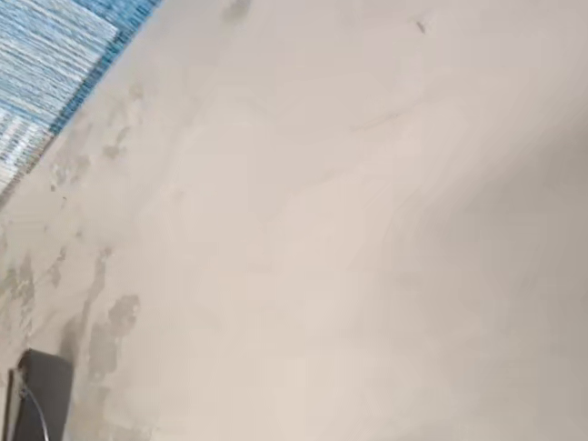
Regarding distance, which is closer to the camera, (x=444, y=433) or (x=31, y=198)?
(x=444, y=433)

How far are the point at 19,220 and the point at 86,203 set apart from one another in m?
0.138

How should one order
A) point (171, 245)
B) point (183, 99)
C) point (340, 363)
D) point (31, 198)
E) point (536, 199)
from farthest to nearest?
point (31, 198)
point (183, 99)
point (171, 245)
point (340, 363)
point (536, 199)

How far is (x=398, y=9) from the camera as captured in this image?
234mm

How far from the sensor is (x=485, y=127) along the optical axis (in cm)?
19.1

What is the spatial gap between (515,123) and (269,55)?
5.55 inches

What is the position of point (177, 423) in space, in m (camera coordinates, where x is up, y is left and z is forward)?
(-0.088, 0.053, 0.274)

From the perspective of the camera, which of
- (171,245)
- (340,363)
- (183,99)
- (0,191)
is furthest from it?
(0,191)

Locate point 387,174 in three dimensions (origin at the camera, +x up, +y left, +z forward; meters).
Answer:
(0.014, -0.033, 0.216)

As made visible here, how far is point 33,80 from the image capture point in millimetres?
510

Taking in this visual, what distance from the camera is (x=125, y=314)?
339mm

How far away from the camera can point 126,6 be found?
0.460 meters

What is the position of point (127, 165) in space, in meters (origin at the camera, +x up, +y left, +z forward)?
(0.030, 0.102, 0.383)

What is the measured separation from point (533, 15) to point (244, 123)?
0.142 m

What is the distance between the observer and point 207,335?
0.273m

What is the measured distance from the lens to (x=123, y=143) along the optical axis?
396 mm

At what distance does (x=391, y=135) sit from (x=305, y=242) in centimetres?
5.1

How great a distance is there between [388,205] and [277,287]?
60mm

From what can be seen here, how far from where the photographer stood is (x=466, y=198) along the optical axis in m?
0.189

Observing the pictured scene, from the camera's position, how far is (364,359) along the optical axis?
20.2cm

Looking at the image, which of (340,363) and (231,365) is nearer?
(340,363)

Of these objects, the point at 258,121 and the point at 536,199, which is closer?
the point at 536,199

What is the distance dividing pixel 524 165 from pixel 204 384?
0.525ft
